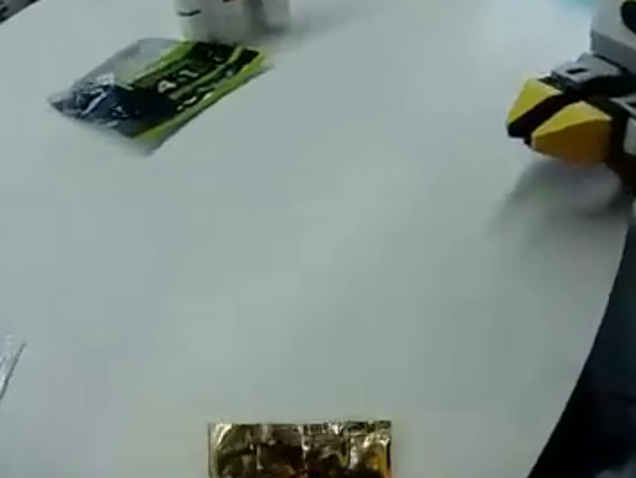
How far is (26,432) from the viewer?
0.365 ft

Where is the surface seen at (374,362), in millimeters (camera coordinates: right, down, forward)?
(22, 45, 136)

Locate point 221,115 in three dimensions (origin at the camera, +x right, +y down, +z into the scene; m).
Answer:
(-0.056, -0.077, 0.220)

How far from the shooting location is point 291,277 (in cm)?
15.6

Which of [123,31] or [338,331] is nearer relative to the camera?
[338,331]

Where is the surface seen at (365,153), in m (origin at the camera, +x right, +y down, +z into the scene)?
(0.025, -0.046, 0.201)

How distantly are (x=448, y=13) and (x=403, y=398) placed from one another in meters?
0.41

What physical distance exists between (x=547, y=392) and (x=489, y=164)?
129 mm

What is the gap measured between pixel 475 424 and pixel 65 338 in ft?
0.57

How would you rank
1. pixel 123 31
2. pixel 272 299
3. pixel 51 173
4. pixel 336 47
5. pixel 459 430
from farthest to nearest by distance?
1. pixel 123 31
2. pixel 336 47
3. pixel 51 173
4. pixel 272 299
5. pixel 459 430

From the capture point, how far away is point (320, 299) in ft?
0.49

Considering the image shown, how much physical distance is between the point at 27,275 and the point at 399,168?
202 millimetres

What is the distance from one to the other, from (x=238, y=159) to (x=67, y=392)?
0.14m

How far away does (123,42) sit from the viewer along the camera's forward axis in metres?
0.31

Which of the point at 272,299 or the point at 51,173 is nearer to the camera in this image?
the point at 272,299

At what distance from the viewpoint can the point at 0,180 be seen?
0.20 metres

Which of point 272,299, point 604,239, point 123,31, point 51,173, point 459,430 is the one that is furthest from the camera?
point 123,31

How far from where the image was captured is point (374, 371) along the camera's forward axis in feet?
0.44

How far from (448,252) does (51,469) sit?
0.20 meters

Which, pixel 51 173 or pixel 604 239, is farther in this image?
pixel 51 173

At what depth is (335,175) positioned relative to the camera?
0.19 m

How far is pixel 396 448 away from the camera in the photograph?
0.12 metres

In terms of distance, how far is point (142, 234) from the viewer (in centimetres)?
16.9
